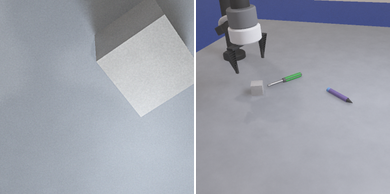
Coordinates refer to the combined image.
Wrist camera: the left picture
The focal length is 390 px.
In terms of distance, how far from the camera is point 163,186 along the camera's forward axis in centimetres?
24.2

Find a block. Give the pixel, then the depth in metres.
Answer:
(146, 57), 0.163 metres

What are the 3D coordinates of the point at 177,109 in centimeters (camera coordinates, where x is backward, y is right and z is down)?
(-21.6, 4.5, 0.7)

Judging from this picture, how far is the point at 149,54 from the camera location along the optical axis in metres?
0.163

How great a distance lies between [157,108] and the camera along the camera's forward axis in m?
0.215

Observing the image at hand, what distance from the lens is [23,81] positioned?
20.5 cm

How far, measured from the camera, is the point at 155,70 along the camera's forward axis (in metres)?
0.166

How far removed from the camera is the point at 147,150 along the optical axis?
22.8 centimetres

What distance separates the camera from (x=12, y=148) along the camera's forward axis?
0.739 feet

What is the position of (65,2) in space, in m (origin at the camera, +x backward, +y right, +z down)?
(-0.186, -0.015, -0.046)

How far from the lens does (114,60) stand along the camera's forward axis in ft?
0.537
